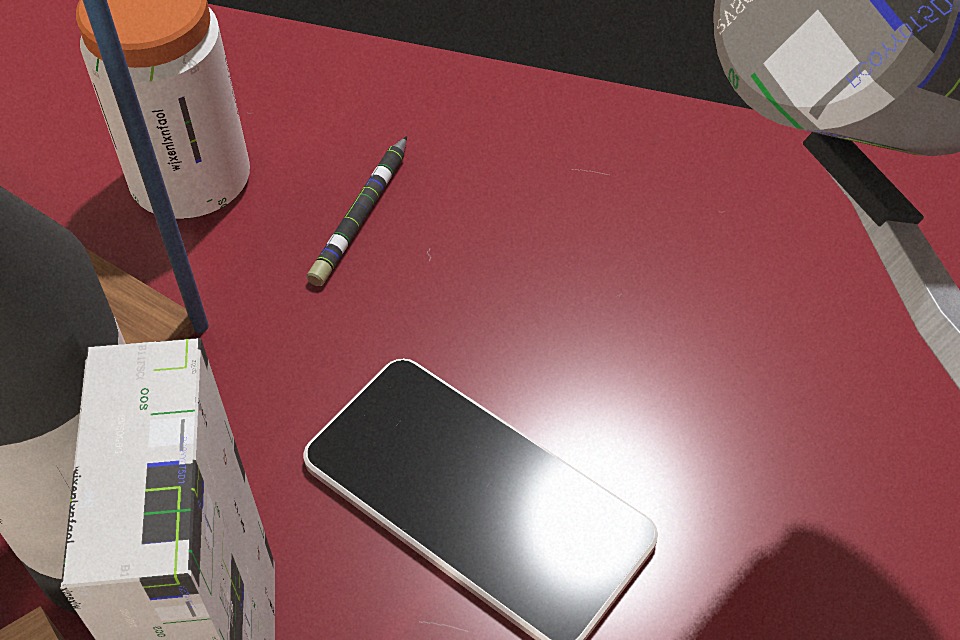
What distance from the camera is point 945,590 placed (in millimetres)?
546

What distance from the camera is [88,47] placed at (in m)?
0.590

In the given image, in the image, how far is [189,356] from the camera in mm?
406

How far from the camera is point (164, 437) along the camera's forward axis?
387 mm

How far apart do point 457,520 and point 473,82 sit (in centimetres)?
30.0

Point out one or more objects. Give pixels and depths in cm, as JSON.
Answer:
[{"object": "jar", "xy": [174, 101], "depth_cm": 60.4}, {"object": "box", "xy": [163, 504], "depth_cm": 37.3}]

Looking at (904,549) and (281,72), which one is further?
(281,72)

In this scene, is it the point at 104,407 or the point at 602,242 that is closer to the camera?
the point at 104,407

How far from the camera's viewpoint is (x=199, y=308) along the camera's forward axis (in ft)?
2.026

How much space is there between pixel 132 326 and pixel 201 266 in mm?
55

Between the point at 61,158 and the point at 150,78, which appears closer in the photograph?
the point at 150,78

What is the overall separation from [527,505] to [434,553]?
49 millimetres

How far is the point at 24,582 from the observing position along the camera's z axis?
55.0 centimetres

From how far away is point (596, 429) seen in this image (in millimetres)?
596

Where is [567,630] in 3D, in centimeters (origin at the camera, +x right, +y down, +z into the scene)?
(3.8, 13.4, 52.7)

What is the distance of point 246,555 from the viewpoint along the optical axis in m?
0.471

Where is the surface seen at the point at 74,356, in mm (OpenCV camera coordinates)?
(-137, 12, 410)
